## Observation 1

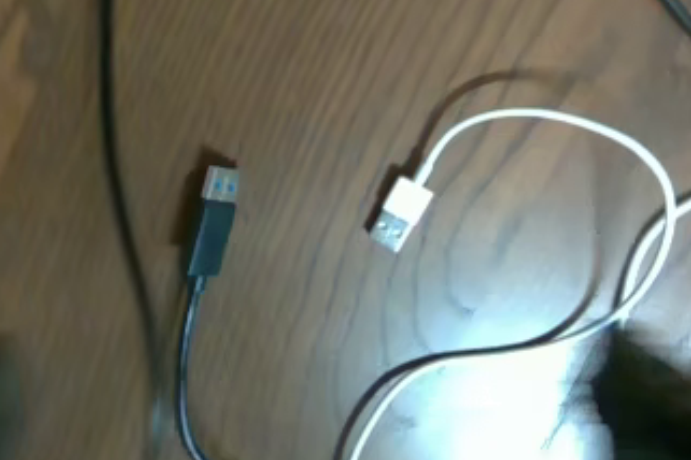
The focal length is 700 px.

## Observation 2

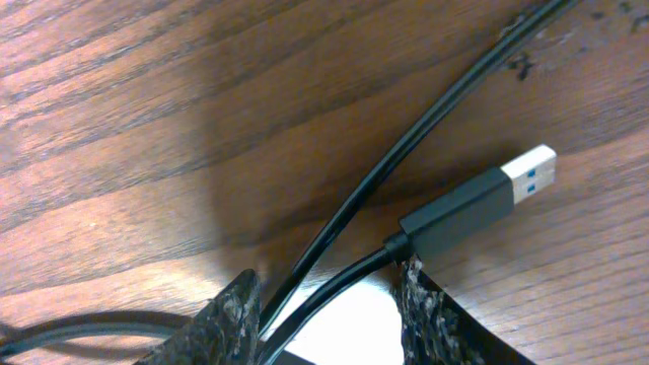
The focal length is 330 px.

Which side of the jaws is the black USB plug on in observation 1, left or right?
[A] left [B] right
A
